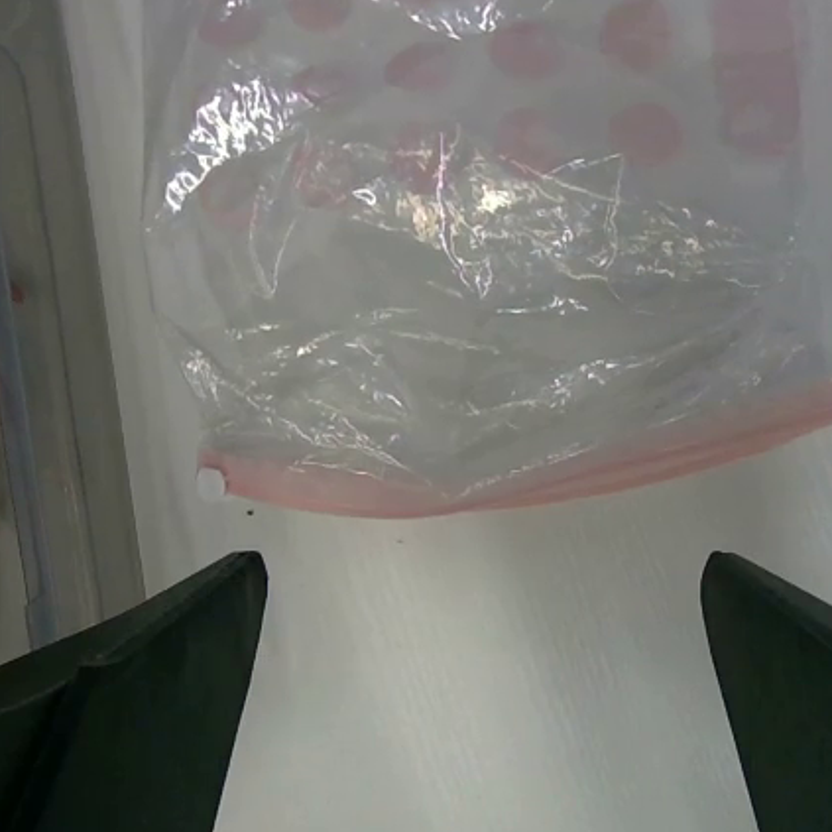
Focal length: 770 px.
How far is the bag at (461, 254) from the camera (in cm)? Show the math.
Real span ≈ 26.7 cm
Endpoints: (150, 254), (799, 254)
Span in pixels = 799 − 150 = 649 px
Depth = focal length × real span / span in pixels = 770 × 26.7 / 649 = 31.7 cm
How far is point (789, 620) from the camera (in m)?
0.109
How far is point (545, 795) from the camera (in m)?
0.317
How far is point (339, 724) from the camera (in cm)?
33.5
